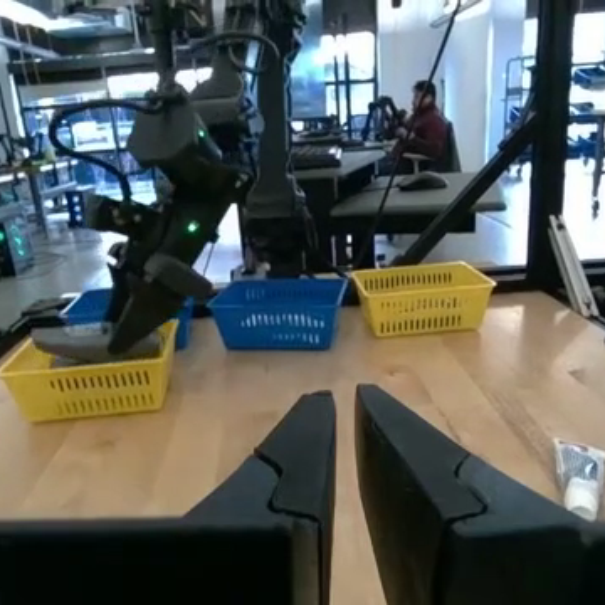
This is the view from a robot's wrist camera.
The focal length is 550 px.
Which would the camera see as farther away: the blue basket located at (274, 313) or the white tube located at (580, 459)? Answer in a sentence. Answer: The blue basket is deeper.
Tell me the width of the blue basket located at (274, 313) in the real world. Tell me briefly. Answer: 0.141 metres wide.
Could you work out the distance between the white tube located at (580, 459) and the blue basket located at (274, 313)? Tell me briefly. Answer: Looks like 0.338 metres.
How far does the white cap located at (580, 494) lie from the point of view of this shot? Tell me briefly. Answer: 0.336 metres or so.
